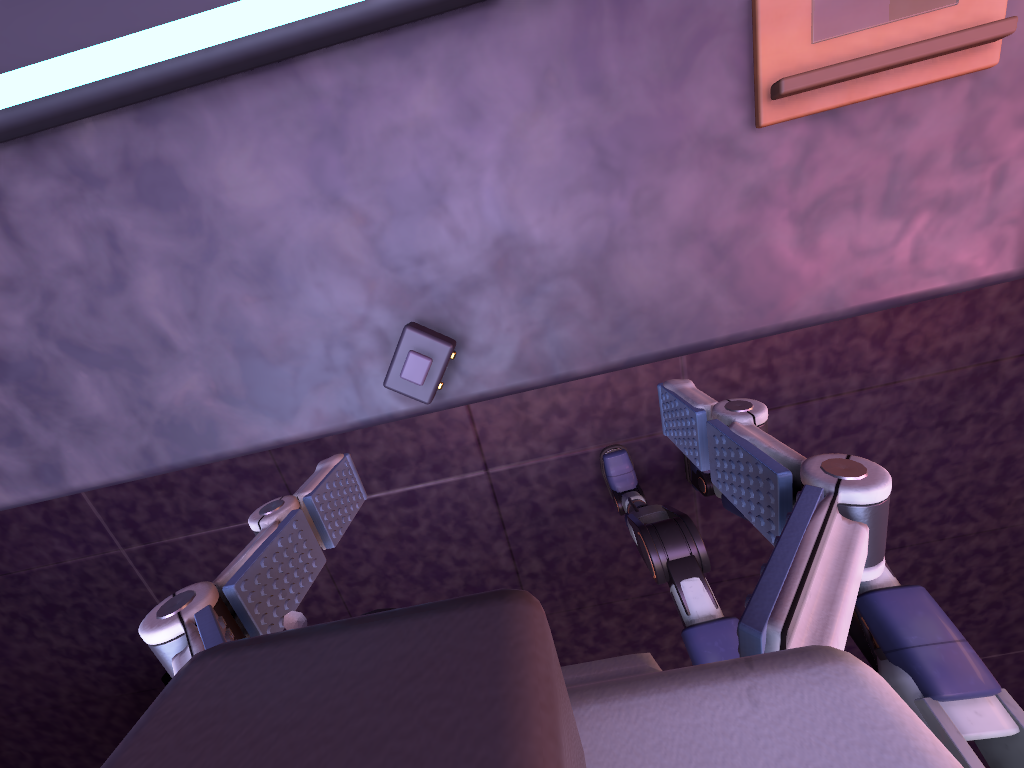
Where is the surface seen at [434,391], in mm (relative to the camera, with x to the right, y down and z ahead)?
(-51, 5, 251)

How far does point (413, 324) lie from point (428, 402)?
0.171 feet

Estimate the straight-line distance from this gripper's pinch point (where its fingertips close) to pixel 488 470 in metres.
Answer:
0.99

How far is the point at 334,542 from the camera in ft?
0.48

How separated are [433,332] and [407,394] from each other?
0.146 ft

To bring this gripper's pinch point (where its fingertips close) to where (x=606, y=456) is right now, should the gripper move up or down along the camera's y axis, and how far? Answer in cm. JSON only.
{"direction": "down", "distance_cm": 18.0}

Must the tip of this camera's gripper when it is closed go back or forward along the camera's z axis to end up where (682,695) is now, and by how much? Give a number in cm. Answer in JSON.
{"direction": "back", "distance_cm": 13.1}

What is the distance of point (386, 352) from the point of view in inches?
10.22

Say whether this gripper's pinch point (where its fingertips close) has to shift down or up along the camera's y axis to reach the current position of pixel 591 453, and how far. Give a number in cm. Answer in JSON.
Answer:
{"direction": "down", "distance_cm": 17.9}

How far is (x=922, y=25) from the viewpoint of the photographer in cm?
20.1

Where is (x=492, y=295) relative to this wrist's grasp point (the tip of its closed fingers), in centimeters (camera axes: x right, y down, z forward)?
(-1.0, -8.4, 7.8)

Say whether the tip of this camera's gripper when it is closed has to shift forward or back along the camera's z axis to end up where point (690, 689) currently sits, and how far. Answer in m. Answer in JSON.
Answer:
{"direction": "back", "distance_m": 0.131}

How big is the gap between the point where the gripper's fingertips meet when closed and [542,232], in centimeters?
14.0

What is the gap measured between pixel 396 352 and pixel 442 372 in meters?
0.03

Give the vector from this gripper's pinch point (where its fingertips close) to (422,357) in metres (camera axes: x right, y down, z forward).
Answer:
(-0.053, -0.043, 0.067)

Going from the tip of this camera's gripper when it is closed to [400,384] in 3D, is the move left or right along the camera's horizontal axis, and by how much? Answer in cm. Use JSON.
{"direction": "left", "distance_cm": 7.0}

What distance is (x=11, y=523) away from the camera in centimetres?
116.9

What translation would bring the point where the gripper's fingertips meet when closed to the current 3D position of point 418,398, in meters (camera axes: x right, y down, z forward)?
(-0.059, -0.017, 0.081)

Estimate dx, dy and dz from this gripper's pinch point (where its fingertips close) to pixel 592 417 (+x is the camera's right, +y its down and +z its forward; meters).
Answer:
(0.233, 0.069, 0.911)

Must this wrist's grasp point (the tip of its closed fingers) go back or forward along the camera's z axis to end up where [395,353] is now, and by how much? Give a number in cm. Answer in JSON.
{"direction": "forward", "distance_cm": 7.2}
